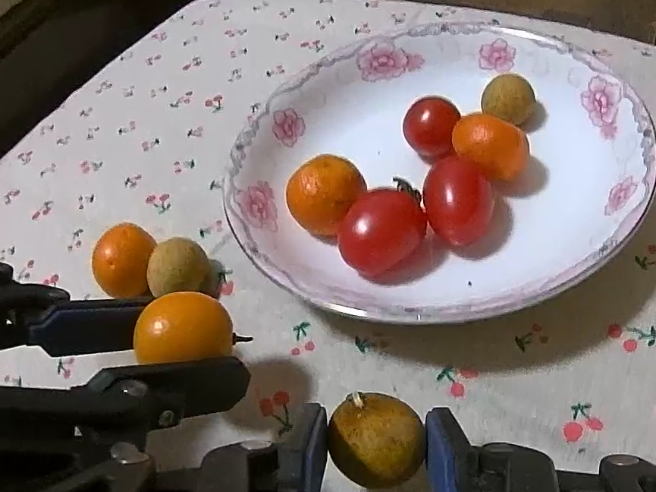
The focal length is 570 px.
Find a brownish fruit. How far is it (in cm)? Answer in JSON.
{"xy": [378, 439], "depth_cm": 13.4}
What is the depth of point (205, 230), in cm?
27.2
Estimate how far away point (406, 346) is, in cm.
21.2
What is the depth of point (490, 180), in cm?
22.8
